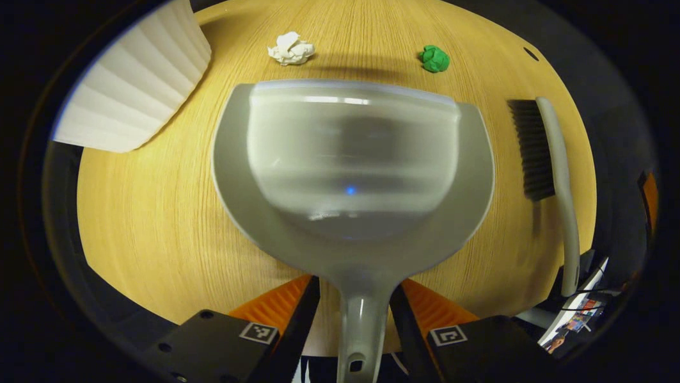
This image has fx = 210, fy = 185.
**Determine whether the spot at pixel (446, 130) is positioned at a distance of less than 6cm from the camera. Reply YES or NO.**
NO

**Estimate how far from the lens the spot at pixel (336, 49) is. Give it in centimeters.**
17.0cm

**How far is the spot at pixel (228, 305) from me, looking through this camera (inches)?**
5.3in

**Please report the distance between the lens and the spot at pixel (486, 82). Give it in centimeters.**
17.9cm

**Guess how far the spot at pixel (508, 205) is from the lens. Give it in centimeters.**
16.0cm

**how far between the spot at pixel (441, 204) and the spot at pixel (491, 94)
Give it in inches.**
7.6in

